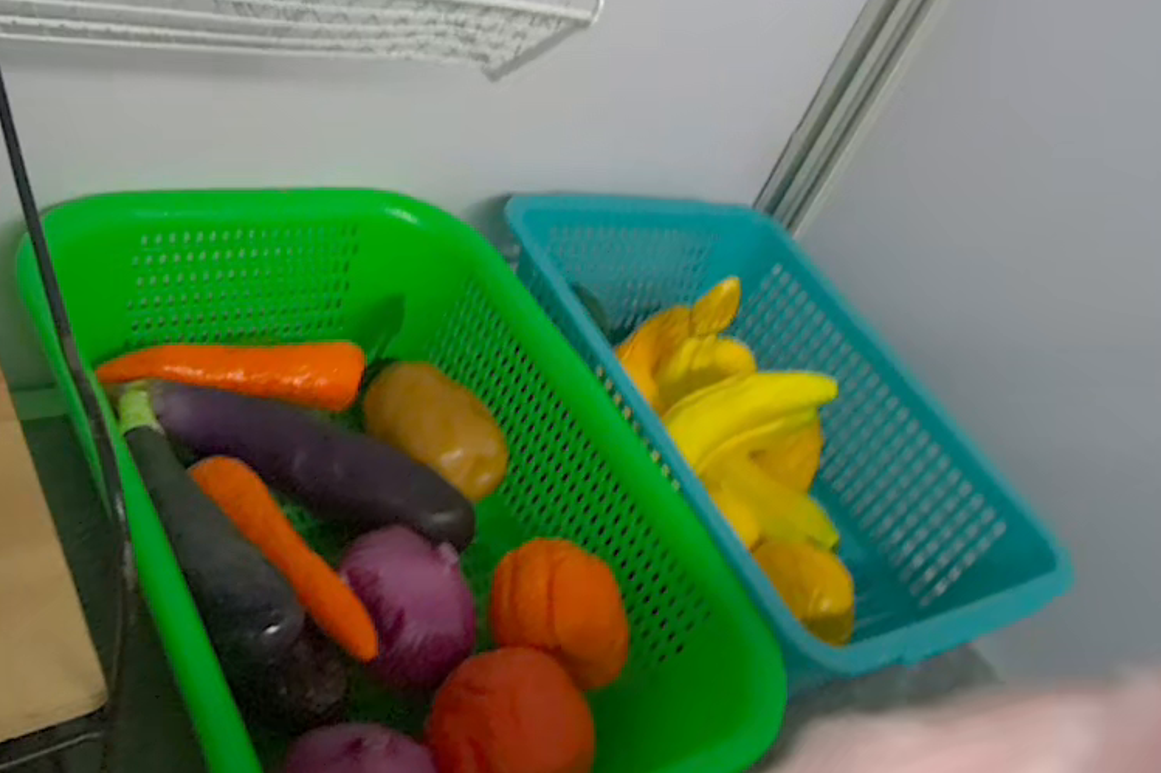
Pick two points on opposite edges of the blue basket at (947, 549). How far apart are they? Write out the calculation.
Actual span ~ 35.3 cm
Edge pixels: (642, 198), (956, 646)
Span in pixels = sqrt((956 - 642)**2 + (646 - 198)**2) = 547 px
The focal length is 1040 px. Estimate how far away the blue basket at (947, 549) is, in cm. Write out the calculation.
Distance = focal length * actual span / span in pixels = 1040 * 35.3 / 547 = 67.1 cm
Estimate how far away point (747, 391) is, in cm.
64.0
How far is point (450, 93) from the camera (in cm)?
61.9
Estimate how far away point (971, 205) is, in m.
0.776
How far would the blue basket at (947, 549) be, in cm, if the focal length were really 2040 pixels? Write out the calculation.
Distance = focal length * actual span / span in pixels = 2040 * 35.3 / 547 = 131.6 cm
